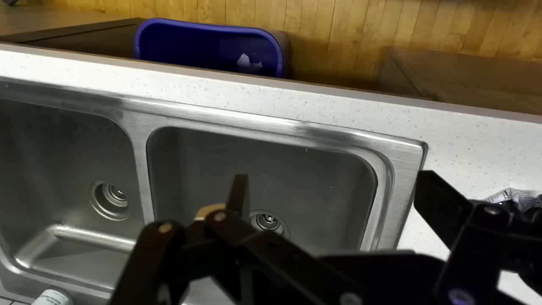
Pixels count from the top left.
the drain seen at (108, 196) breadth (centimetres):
9
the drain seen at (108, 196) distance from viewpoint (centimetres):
75
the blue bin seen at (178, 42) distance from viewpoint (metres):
0.91
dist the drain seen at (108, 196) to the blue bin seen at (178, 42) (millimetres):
471
